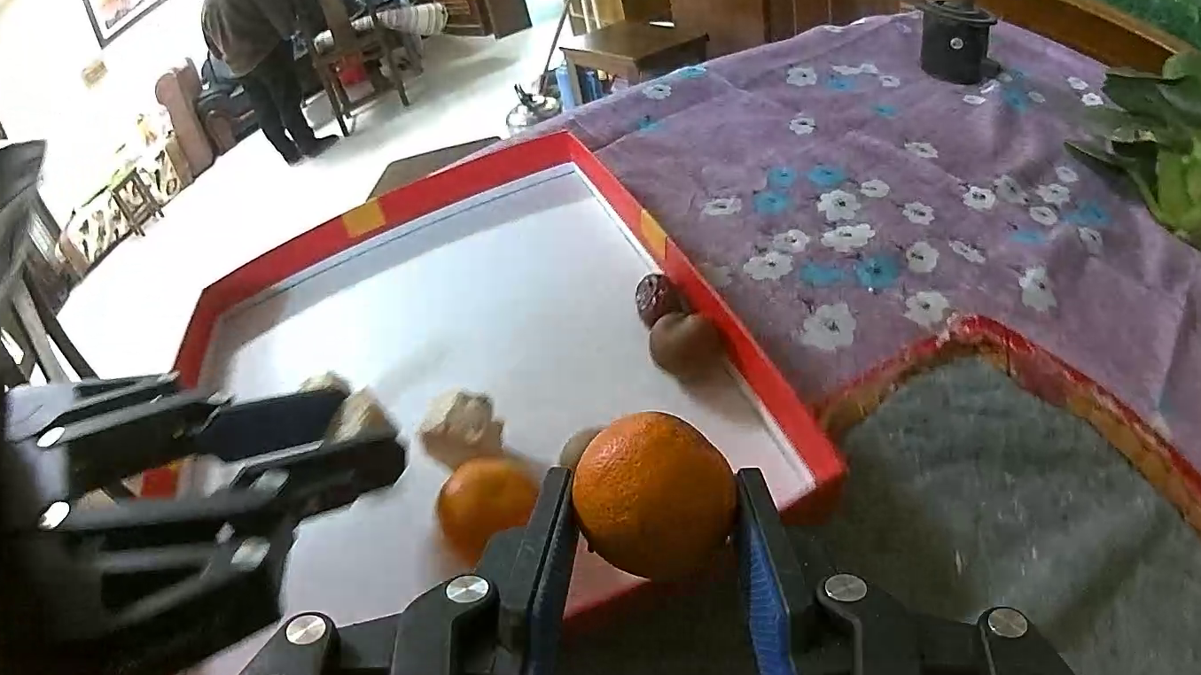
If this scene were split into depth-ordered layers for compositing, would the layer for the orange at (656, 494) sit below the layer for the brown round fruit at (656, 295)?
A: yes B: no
B: no
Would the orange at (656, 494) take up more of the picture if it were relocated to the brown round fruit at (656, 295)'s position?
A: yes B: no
B: no
